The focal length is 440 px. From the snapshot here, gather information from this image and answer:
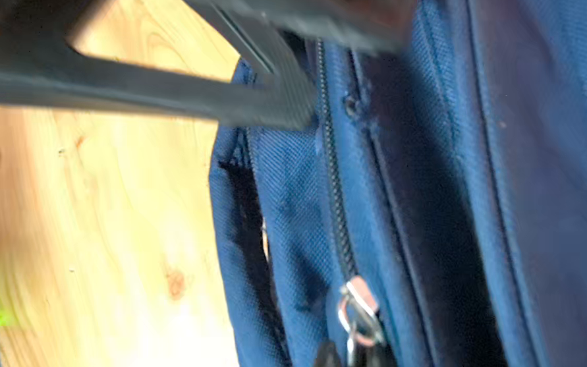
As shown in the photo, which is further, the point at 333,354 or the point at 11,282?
the point at 11,282

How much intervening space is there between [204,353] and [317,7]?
0.713ft

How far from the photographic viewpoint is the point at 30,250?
32.8 centimetres

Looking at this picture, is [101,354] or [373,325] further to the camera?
[101,354]

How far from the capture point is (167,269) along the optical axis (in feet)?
0.917

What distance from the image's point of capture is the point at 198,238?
27.6cm

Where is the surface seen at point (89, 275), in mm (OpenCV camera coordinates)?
(-121, 49, 302)

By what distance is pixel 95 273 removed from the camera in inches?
11.83

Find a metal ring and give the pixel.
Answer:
[357, 313]

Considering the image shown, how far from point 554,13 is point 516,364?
6.8 cm

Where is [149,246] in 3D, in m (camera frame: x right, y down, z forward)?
(-0.083, 0.032, 0.289)

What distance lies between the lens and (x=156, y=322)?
0.274 metres

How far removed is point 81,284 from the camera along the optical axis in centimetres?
30.3

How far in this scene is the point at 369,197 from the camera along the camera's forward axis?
9.2 centimetres

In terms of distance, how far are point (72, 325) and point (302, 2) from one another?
0.910 ft

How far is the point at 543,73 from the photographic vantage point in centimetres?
8.4

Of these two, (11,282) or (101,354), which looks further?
(11,282)
